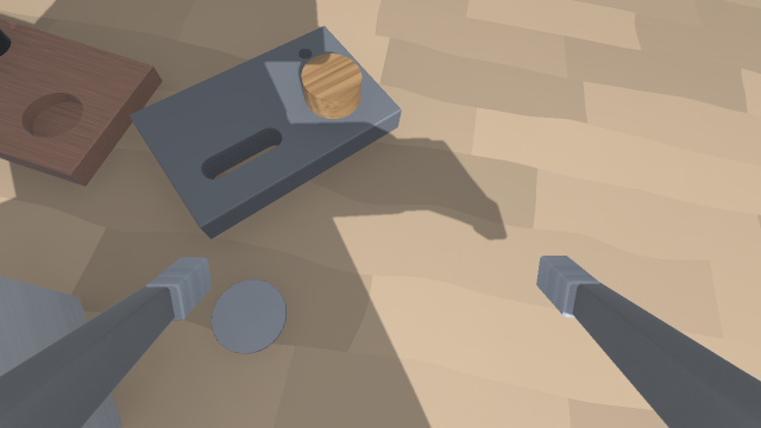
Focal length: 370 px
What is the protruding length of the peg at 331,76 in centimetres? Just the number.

1.1

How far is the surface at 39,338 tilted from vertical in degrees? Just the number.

0

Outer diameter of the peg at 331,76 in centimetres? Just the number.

2.2

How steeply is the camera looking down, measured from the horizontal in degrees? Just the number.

67

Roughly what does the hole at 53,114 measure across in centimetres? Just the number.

2.0

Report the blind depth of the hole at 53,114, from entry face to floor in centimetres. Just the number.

0.5

